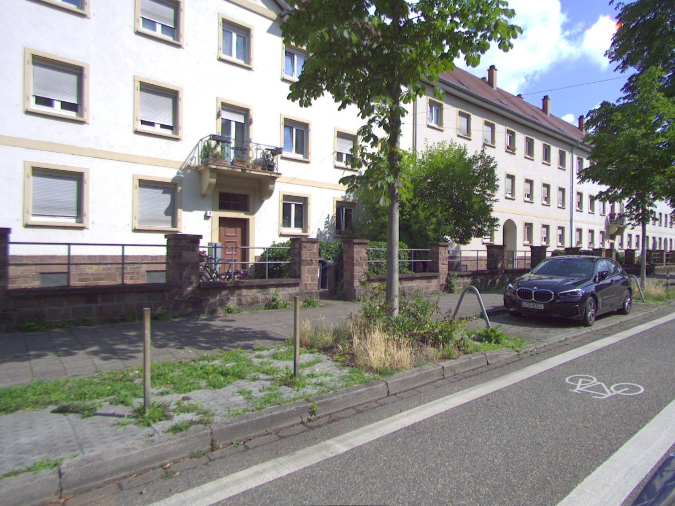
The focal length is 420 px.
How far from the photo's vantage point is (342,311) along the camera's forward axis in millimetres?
9410

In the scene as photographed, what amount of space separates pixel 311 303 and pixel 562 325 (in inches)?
216

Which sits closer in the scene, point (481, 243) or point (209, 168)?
point (209, 168)

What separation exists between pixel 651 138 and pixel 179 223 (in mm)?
16260

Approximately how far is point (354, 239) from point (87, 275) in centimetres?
799

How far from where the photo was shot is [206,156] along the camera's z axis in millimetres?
14115

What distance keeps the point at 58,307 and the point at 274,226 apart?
9.87 metres

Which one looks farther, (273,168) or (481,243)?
(481,243)

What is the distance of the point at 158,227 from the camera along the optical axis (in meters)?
13.7

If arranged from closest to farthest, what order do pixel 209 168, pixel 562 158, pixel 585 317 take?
pixel 585 317, pixel 209 168, pixel 562 158

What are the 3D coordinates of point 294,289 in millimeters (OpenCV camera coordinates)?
(-1014, 816, 9830)

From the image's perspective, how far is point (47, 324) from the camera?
6.85 metres

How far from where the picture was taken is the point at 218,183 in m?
15.0

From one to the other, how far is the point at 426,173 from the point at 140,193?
11063 mm

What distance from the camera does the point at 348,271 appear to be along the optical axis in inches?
442

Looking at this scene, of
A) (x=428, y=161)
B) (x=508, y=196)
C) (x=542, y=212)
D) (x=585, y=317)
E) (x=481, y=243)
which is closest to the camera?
(x=585, y=317)

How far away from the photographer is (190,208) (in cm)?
1439

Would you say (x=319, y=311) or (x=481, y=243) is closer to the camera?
(x=319, y=311)

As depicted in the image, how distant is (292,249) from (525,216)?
2359 cm

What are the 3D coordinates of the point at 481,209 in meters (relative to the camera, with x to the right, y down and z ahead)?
(5.80, -1.69, 16.66)

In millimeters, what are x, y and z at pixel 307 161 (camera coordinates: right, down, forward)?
(-1239, -3657, 17321)

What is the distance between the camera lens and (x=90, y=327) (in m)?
7.01

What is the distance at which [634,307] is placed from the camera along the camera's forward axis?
11.4 meters
